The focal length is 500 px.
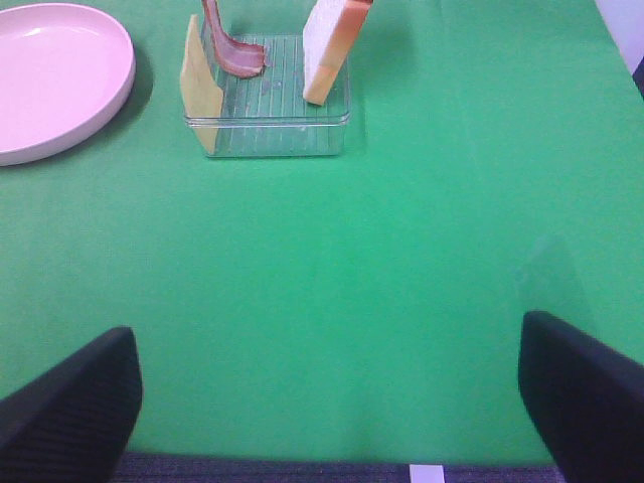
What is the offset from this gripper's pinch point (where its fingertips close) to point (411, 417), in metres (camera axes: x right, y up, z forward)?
(0.055, -0.090, 0.195)

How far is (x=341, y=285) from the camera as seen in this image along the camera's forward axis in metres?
0.367

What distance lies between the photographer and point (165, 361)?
33.7 centimetres

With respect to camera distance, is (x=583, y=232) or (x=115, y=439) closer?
(x=115, y=439)

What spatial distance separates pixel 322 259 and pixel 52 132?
0.878ft

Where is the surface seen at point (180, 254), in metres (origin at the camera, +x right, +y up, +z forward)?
(-0.108, -0.024, 0.384)

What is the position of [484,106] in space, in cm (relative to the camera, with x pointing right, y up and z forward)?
(15.0, 10.8, 46.8)

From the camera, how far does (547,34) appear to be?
52.4cm

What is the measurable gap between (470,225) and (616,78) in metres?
0.234

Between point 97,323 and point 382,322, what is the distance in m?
0.199

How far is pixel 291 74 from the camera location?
19.54 inches

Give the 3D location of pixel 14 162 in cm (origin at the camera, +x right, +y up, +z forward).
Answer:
(-25.6, 5.0, 42.2)

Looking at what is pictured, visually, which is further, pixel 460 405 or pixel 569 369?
pixel 460 405

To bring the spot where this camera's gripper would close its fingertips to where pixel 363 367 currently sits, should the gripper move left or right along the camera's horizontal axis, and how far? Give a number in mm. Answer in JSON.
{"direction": "right", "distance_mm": 27}

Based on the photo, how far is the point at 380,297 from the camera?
0.361 m

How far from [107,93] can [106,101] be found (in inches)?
0.46

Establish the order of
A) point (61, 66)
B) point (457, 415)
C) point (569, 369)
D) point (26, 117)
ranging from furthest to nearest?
point (61, 66) → point (26, 117) → point (457, 415) → point (569, 369)

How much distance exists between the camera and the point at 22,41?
51.6 centimetres

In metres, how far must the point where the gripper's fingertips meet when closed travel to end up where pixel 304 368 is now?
0.222

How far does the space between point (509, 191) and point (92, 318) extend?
1.089ft

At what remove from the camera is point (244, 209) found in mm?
406

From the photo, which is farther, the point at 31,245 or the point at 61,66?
the point at 61,66

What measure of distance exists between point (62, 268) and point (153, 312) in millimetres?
83

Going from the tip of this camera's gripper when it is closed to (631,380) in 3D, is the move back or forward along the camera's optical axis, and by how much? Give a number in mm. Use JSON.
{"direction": "back", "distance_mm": 35}

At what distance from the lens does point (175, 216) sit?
0.403 meters

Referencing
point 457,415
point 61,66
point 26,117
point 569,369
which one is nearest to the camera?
point 569,369

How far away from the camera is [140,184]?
0.422 metres
